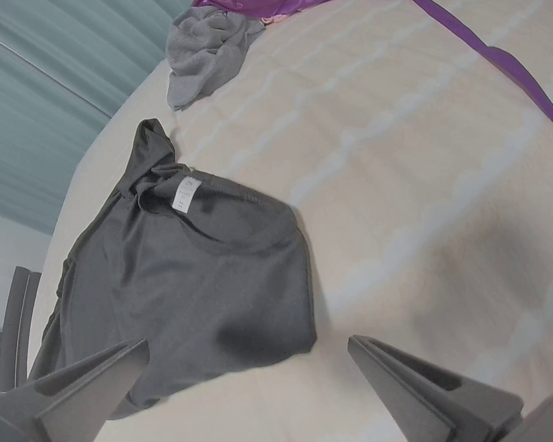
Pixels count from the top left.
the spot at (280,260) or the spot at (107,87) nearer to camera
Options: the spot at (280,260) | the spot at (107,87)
the spot at (280,260)
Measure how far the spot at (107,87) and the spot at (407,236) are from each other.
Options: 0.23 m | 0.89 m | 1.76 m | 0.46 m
1.76 m
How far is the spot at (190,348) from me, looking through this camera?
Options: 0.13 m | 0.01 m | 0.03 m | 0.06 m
0.13 m
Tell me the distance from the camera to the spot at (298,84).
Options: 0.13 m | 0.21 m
0.21 m
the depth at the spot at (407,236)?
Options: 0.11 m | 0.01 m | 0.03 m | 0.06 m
0.11 m
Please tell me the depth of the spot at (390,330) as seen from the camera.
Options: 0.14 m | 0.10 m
0.10 m
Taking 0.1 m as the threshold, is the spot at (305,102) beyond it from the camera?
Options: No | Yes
Yes
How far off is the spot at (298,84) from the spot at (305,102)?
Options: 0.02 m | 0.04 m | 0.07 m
0.04 m
